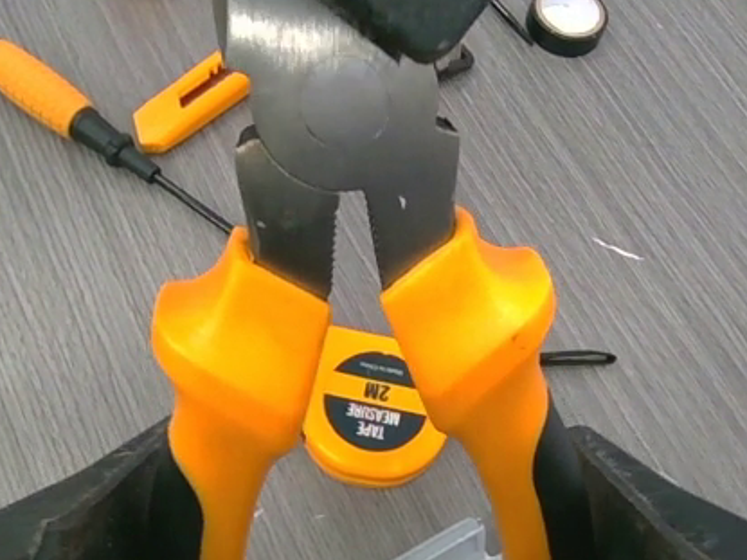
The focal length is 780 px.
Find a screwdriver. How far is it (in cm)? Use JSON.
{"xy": [69, 105], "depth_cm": 33.7}
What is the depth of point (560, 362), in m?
0.34
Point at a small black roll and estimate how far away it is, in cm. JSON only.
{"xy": [567, 17], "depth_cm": 40.6}
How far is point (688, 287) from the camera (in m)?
0.36
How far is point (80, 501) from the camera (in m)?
0.10
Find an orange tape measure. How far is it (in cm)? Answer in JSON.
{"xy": [371, 427], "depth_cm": 29.5}
